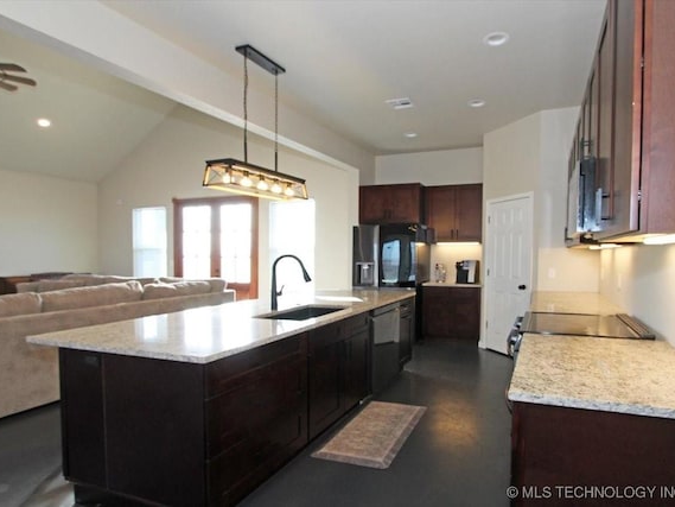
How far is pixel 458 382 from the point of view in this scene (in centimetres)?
435

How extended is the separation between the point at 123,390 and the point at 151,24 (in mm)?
2414

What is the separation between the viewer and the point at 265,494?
2.39 m

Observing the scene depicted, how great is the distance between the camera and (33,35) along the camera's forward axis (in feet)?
7.82

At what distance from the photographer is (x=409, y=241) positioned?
6.14 meters

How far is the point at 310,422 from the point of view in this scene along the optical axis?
286 cm

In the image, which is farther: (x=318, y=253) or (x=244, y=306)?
(x=318, y=253)

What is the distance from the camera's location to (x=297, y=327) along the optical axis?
262 cm

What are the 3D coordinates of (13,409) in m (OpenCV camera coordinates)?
(-2.58, 1.24, 3.44)

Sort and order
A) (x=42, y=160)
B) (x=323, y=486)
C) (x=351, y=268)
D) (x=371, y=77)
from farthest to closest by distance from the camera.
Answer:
(x=42, y=160)
(x=351, y=268)
(x=371, y=77)
(x=323, y=486)

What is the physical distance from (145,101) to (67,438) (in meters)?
6.84

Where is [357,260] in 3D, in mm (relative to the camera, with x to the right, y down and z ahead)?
(310, 110, 6527)

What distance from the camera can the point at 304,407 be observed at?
278 centimetres

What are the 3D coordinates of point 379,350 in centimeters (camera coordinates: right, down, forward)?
(39, 91, 399)

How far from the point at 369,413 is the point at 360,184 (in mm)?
3977

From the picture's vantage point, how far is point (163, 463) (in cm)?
207

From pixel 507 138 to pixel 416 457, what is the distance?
416 centimetres

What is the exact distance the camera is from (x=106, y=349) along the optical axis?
2.08 m

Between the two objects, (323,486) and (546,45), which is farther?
(546,45)

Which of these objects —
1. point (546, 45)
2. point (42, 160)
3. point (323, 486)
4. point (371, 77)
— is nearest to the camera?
point (323, 486)

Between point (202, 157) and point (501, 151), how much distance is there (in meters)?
5.28

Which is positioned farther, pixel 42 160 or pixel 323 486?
pixel 42 160

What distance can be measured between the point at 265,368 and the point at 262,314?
795mm
